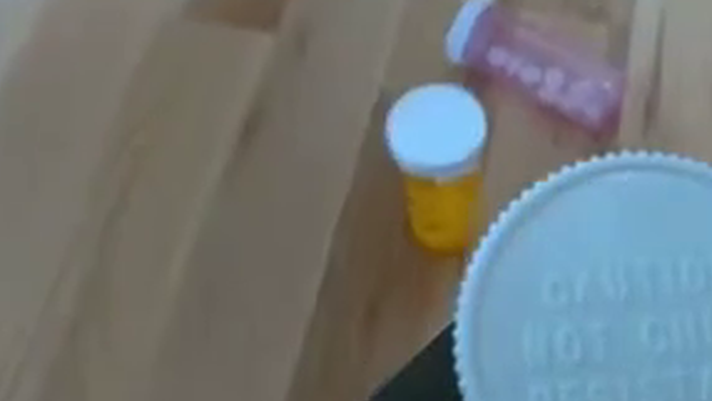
For the point at 516,322 and the point at 412,272, which is farther from the camera? point at 412,272
For the point at 402,8 and the point at 145,377, which is farther from the camera? point at 402,8
For the point at 392,347 and the point at 441,138, which is farther from the camera? point at 392,347
From the camera, how far is the point at 51,143 (millimeters)? 310
